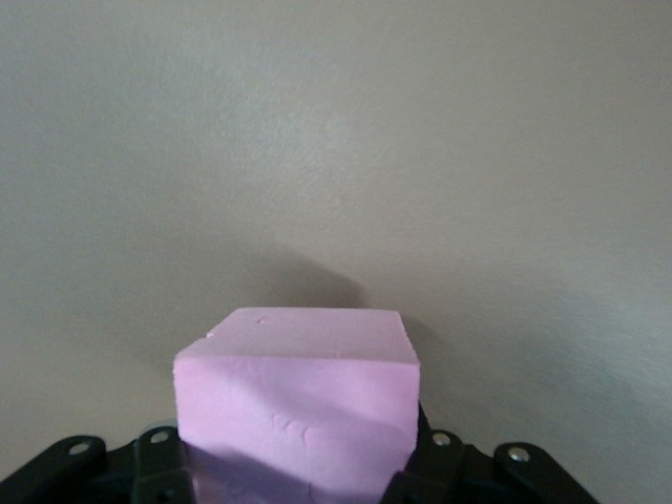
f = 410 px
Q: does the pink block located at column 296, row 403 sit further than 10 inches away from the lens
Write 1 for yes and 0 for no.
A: 0
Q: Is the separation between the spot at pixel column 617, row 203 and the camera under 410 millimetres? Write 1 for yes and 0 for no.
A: 1
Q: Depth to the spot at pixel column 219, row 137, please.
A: 18.4 centimetres.
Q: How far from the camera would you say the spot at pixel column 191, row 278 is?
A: 19.1 centimetres.
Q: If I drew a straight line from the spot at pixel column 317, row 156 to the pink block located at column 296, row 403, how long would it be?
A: 11.2 centimetres.
